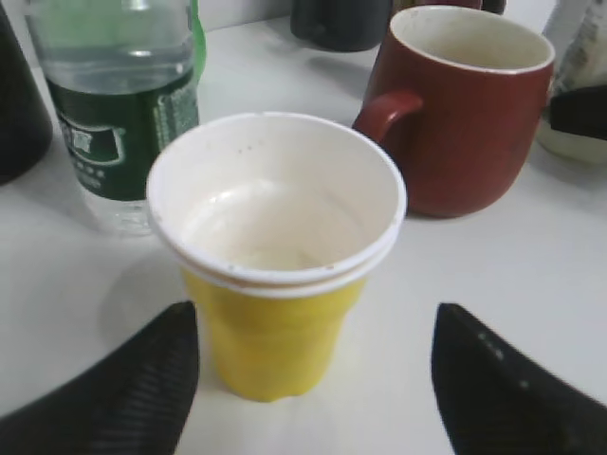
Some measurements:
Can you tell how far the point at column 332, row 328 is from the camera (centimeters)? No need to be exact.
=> 14 centimeters
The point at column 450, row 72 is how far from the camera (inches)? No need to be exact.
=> 8 inches
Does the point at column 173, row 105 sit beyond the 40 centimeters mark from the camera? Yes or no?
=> no
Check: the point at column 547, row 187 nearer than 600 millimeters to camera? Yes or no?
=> yes
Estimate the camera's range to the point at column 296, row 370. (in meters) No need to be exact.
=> 0.15 meters
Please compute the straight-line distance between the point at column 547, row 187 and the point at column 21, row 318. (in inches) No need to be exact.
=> 11 inches
